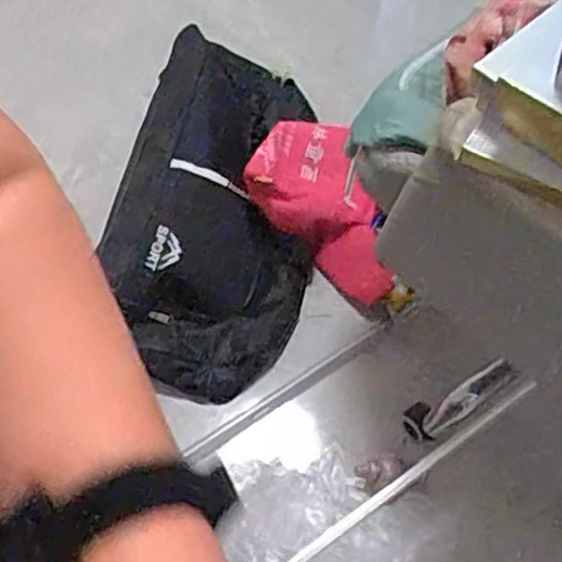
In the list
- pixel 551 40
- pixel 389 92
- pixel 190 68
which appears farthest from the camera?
pixel 190 68

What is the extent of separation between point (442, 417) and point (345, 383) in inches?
7.04

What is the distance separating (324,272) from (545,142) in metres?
0.776

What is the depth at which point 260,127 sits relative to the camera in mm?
1545

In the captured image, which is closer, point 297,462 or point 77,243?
point 77,243

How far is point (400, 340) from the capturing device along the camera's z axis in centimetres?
126.5

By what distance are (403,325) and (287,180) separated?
32.8 centimetres

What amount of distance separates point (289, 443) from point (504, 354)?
0.369 m

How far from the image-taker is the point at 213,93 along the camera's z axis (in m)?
1.542

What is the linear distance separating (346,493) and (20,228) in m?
0.949

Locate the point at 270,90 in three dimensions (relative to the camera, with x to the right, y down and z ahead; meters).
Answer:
(-0.022, -0.388, 1.519)

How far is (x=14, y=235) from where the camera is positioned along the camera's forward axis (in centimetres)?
26.8

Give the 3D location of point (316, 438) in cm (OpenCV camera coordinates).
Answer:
(5.8, 25.4, 120.1)

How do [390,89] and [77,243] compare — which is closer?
[77,243]

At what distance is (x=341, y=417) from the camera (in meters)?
1.222

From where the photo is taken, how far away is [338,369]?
1274mm

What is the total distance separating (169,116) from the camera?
152.4cm

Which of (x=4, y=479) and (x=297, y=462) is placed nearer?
(x=4, y=479)

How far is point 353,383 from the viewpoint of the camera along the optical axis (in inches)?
49.59

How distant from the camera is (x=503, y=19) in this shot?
0.681 metres

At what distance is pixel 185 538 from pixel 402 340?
105.8 centimetres

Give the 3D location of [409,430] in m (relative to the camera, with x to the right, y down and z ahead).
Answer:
(0.204, 0.238, 1.184)

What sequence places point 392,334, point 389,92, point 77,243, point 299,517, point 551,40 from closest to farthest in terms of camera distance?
1. point 77,243
2. point 551,40
3. point 389,92
4. point 299,517
5. point 392,334
